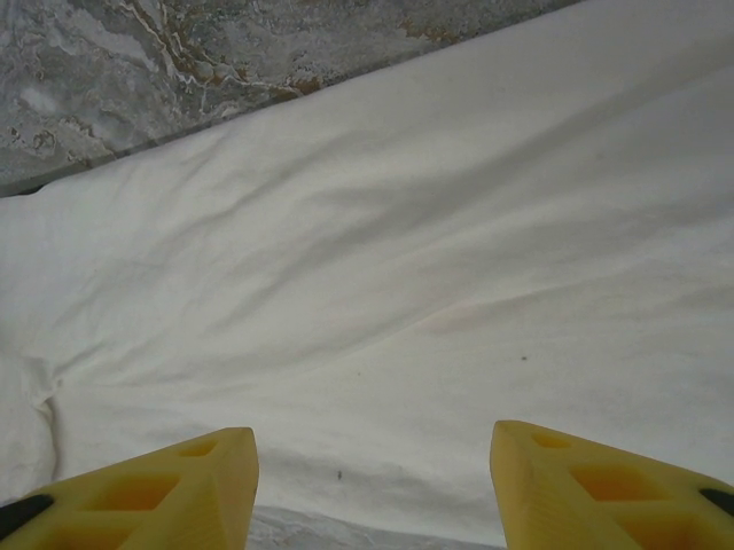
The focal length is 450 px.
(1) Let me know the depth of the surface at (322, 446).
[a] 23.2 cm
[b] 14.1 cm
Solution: [a] 23.2 cm
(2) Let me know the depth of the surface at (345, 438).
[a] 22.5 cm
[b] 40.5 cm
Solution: [a] 22.5 cm
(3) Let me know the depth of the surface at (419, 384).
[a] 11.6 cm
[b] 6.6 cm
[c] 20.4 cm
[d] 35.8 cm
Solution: [c] 20.4 cm
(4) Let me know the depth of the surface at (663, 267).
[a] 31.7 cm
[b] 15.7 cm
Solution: [b] 15.7 cm
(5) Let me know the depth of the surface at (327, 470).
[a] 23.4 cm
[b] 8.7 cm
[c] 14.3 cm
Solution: [a] 23.4 cm
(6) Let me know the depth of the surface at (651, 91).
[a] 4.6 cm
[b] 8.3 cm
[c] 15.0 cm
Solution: [c] 15.0 cm
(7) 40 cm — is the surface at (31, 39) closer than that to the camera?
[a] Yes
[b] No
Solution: [a] Yes
